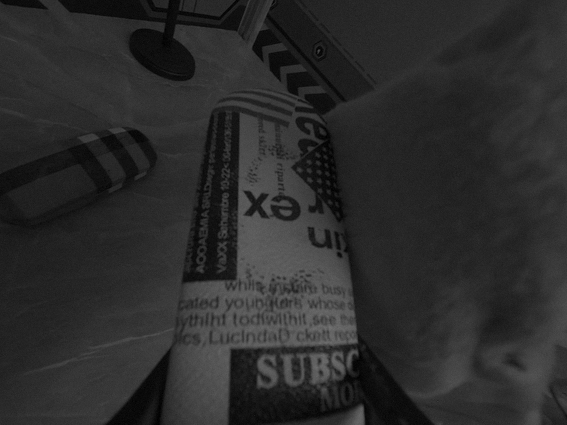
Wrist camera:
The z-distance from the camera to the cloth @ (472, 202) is 6.9 cm.
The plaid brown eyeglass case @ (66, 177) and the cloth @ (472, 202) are 30.8 cm apart.
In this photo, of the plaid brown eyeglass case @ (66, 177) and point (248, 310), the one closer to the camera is point (248, 310).
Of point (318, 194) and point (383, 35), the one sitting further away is point (383, 35).
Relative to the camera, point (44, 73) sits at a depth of 29.6 cm.
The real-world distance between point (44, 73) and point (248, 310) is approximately 43.1 cm.
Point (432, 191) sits 7.7 cm from the camera.
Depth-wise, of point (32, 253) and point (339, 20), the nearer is point (32, 253).
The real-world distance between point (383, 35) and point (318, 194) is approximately 66.8 cm.
